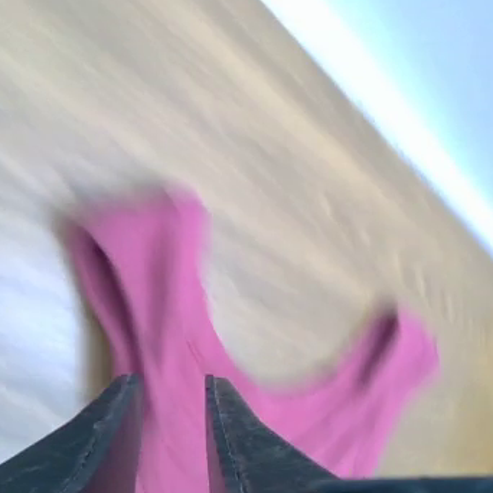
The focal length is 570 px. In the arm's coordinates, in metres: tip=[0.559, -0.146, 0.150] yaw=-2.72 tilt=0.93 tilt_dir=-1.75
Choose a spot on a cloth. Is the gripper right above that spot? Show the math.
Cloth: at (137, 247)
Where the gripper would land: (7, 327)
Offset right in the picture ≈ 0.065 m
Offset up in the picture ≈ 0.035 m
Picture right, in the arm's axes = (cos(yaw), sin(yaw)) = (cos(-2.72), sin(-2.72)) = (-0.912, -0.409)
Picture up, in the arm's axes = (-sin(yaw), cos(yaw)) = (0.409, -0.912)
Move = offset right × picture right + offset up × picture up = 0.065 × (-0.912, -0.409) + 0.035 × (0.409, -0.912) = (-0.045, -0.059) m
New position = tip + move = (0.559, -0.146) + (-0.045, -0.059) = (0.514, -0.205) m
Distance to move = √((-0.045)² + (-0.059)²) = 0.074 m
Lined up (within 0.02 m)? 0.074 ≥ 0.02, so no
